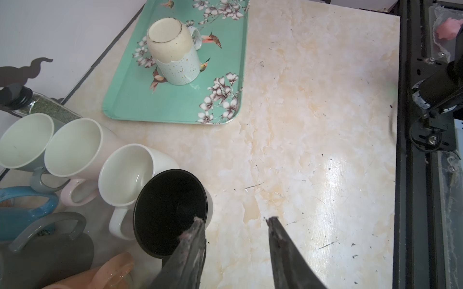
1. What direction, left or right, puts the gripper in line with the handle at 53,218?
left
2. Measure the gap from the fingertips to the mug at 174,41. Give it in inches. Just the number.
13
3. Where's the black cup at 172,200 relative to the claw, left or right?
left
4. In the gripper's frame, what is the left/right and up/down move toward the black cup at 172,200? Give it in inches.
4 to the left, 4 down
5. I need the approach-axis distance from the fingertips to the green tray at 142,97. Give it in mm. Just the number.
310
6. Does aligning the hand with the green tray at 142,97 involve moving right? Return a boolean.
false
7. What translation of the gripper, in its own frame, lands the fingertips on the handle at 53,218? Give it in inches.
9 to the left, 4 down, 3 forward
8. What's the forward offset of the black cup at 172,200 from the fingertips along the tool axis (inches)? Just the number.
5
